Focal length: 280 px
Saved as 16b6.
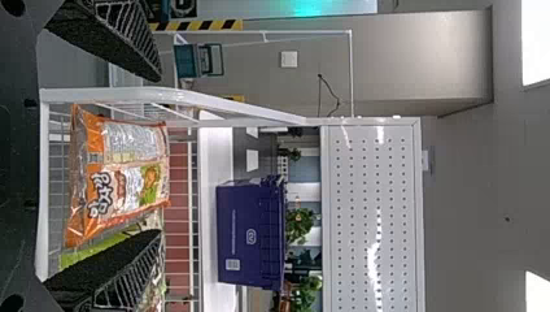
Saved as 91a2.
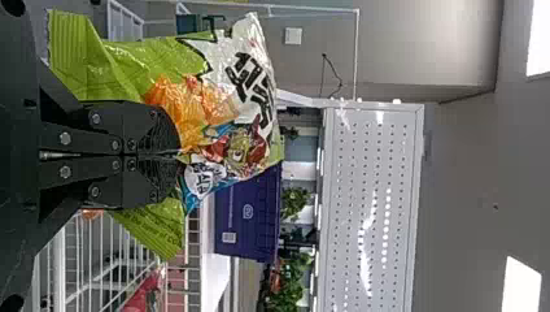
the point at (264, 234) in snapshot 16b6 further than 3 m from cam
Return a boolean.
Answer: False
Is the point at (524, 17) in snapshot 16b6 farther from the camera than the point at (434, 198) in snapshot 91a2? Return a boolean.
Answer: False
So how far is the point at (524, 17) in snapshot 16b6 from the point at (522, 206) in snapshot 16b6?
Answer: Approximately 1.22 m.
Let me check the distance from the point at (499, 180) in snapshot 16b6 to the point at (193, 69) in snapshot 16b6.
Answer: Approximately 2.26 m.
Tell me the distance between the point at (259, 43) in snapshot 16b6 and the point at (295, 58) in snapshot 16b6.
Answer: Approximately 0.32 m.
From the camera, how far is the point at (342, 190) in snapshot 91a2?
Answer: Approximately 0.57 m.
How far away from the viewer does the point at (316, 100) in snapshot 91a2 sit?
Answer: Approximately 0.55 m.
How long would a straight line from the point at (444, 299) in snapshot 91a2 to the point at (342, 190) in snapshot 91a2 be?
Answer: Approximately 2.74 m.
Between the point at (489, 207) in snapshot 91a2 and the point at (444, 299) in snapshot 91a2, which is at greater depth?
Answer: The point at (444, 299) in snapshot 91a2.
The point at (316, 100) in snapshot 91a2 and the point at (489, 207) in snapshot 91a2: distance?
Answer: Approximately 2.19 m.
